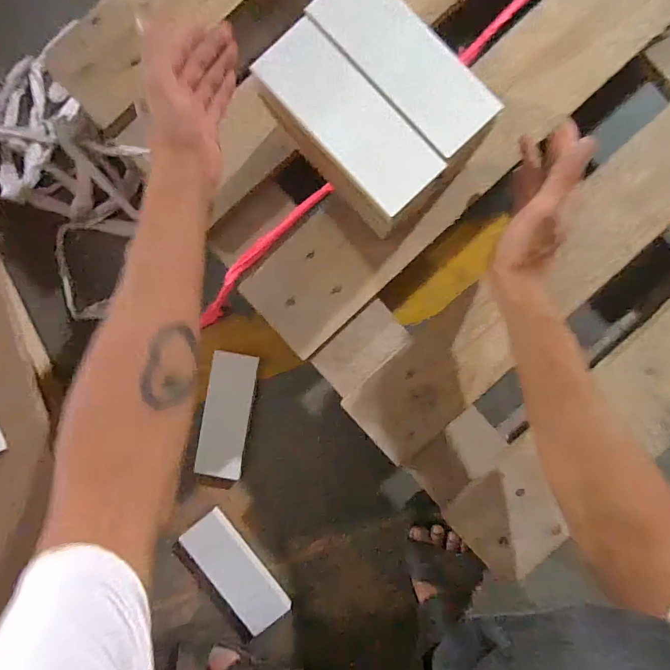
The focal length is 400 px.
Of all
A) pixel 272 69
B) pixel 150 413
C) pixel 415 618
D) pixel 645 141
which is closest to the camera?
pixel 150 413

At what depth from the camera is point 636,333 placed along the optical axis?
1.460 feet

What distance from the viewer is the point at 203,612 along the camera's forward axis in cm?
60.6

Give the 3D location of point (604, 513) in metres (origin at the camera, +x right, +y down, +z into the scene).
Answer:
(0.215, 0.141, 0.318)

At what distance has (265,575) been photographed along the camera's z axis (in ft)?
1.992

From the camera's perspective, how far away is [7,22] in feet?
1.881

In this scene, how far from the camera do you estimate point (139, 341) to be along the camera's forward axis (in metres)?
0.300

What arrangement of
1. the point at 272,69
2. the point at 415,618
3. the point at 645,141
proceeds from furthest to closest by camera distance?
the point at 415,618 > the point at 645,141 > the point at 272,69

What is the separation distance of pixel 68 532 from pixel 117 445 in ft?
0.177

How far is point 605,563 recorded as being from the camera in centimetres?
31.7

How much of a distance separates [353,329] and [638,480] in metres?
0.297

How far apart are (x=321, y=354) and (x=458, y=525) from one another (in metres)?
0.248

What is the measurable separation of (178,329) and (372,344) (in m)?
0.228

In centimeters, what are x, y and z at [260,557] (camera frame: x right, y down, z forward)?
(-10.9, 32.6, 61.2)

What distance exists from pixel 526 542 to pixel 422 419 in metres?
0.176

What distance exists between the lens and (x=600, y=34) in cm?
40.8

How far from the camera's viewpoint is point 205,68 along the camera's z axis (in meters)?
0.367

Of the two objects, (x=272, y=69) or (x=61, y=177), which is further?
(x=61, y=177)

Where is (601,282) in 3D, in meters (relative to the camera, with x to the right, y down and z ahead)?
(0.302, -0.060, 0.440)

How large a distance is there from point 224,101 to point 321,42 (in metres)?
0.116

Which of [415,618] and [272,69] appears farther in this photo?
[415,618]

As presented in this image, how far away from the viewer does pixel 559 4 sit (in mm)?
417
